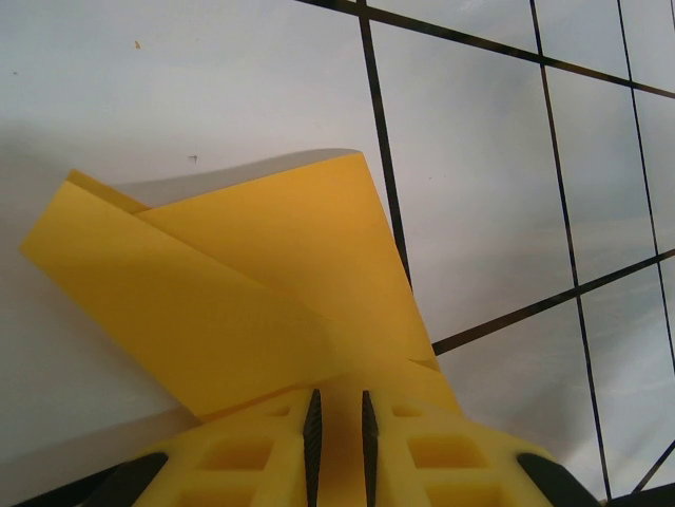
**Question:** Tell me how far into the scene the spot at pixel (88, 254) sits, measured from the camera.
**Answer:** Roughly 7.3cm.

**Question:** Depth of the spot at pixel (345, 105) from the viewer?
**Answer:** Roughly 11.2cm.

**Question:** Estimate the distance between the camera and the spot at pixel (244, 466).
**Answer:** Roughly 7.2cm.

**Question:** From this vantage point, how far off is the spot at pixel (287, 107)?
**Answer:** Roughly 10.1cm.

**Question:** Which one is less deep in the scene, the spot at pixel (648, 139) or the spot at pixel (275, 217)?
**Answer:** The spot at pixel (275, 217).

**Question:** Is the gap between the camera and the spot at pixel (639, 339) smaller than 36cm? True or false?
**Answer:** True.

